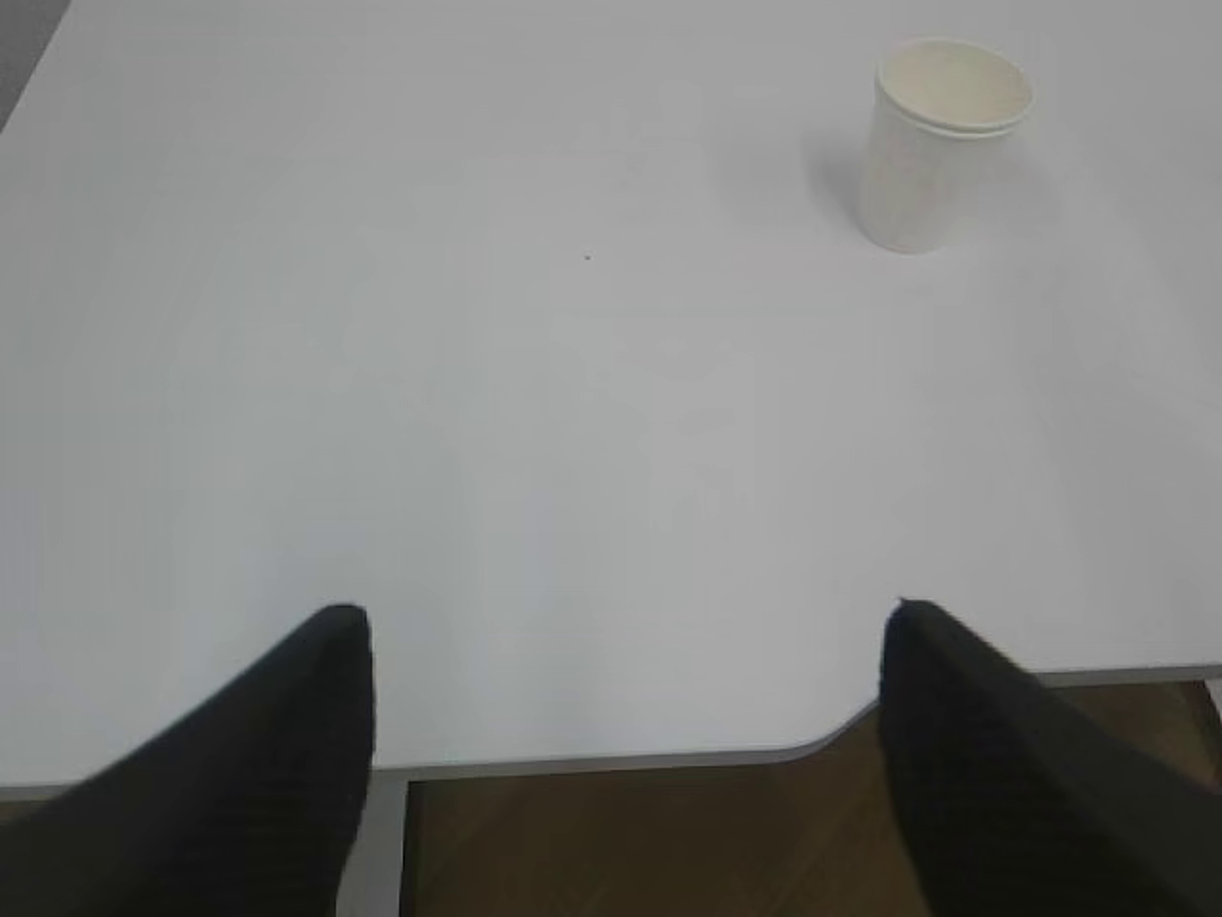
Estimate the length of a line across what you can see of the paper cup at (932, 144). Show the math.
Actual size ≈ 6.2 cm
Edge pixels: (875, 108), (981, 176)
Size in the image = √((981 - 875)² + (176 - 108)²) = 126 px
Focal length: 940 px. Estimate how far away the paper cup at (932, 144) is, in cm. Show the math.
Depth = focal length × actual size / size in the image = 940 × 6.2 / 126 = 46.3 cm
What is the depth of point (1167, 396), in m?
0.45
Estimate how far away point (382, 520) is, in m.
0.40
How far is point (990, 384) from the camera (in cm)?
45.4
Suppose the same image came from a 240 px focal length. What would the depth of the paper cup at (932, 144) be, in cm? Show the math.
Depth = focal length × actual size / size in the image = 240 × 6.2 / 126 = 11.8 cm
